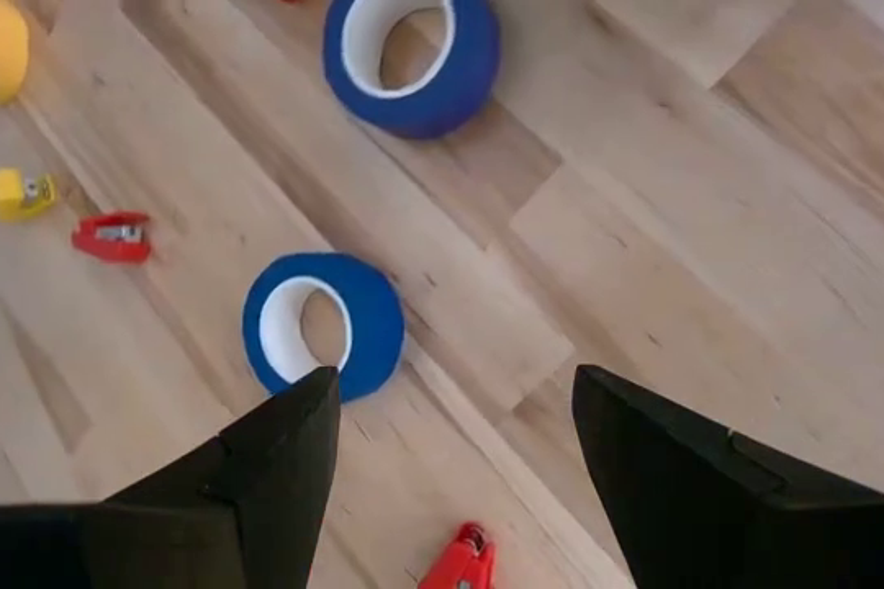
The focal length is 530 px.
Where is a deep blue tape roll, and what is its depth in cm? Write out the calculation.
Position in the image: (421, 112)
Edge pixels: (324, 69), (496, 69)
Size in pixels = 496 - 324 = 172 px
Physical size ≈ 6.1 cm
Distance = focal length · physical size / size in pixels = 530 · 6.1 / 172 = 18.8 cm
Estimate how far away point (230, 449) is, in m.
0.070
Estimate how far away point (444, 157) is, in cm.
20.2
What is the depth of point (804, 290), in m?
0.156
